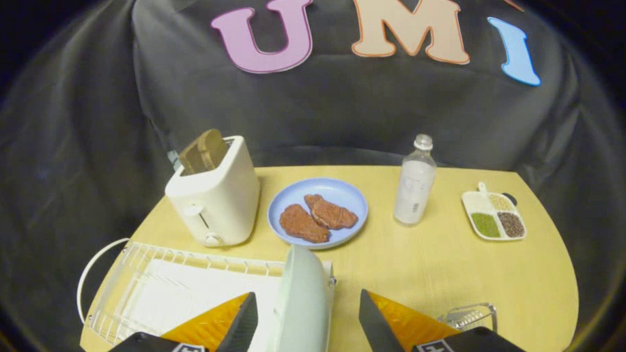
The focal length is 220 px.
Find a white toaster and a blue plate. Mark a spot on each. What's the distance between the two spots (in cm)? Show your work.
White toaster: pixel (214, 193), depth ≈ 33.5 cm
Blue plate: pixel (288, 200), depth ≈ 50.3 cm
Gap in the image plane ≈ 10.2 cm
Depth gap = 50.3 - 33.5 = 16.8 cm
Straight-line distance = sqrt(gap in the image plane^2 + depth gap^2) = sqrt(10.2^2 + 16.8^2) = 19.7 cm
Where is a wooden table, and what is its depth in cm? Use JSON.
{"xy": [450, 269], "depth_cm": 32.0}
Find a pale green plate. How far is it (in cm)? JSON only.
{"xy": [296, 333], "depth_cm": 9.5}
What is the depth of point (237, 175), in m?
0.40
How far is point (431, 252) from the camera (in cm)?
35.5
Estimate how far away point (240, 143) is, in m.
0.45
